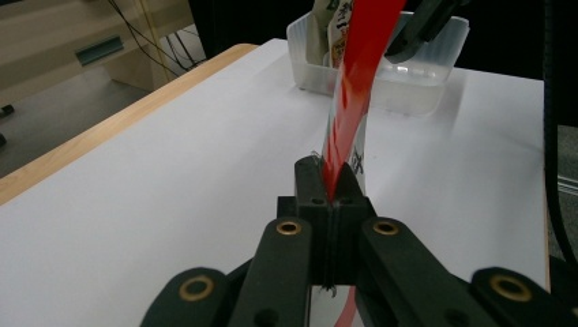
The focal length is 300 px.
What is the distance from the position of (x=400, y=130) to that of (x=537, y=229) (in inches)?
6.92

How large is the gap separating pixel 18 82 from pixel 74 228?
3.960 ft

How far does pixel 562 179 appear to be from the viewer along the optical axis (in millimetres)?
1012

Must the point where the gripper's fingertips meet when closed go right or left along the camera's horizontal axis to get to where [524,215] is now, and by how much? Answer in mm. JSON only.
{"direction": "right", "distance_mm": 209}

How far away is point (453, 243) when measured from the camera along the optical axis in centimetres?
25.7

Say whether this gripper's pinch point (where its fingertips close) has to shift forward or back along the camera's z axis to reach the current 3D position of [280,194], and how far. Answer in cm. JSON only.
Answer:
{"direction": "forward", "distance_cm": 19.9}

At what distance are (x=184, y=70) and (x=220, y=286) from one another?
1907mm

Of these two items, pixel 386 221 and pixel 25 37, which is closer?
pixel 386 221

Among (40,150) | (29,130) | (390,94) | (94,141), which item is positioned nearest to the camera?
(390,94)

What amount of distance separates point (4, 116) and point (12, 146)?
1.183 feet

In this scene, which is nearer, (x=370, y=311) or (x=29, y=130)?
(x=370, y=311)

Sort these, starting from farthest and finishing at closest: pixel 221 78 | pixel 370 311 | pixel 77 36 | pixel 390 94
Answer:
1. pixel 77 36
2. pixel 221 78
3. pixel 390 94
4. pixel 370 311

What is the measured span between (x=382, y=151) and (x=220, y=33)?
4.240 feet

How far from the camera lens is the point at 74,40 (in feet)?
3.983

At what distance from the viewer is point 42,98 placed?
1.766 metres

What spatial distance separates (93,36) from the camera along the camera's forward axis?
4.162 feet

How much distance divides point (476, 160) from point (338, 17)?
0.244 m

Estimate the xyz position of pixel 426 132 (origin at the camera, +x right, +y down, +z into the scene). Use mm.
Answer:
(173, -39, 373)

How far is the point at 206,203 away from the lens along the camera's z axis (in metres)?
0.310

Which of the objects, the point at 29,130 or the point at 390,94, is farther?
the point at 29,130

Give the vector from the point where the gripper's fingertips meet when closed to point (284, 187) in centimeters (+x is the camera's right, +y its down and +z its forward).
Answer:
(-1.5, 1.8, 20.7)

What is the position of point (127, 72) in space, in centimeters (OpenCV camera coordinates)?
(-97.5, -54.7, 177.1)

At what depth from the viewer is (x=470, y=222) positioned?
27.1 centimetres

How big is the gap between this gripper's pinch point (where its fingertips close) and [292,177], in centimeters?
21.7

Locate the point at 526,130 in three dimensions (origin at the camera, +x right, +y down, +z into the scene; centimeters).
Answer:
(29.5, -4.2, 36.4)

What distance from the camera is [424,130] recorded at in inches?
14.89

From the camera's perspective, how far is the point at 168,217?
30.0 centimetres
